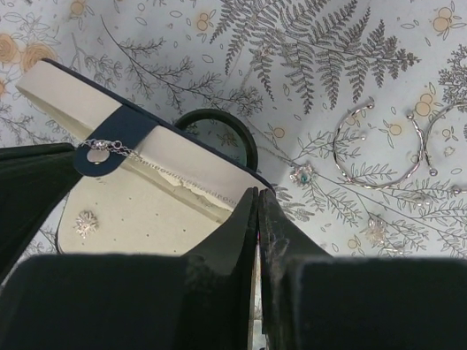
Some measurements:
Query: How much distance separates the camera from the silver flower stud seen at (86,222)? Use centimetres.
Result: 28.9
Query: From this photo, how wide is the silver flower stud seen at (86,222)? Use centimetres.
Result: 2.0
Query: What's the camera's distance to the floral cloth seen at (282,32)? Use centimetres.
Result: 26.5
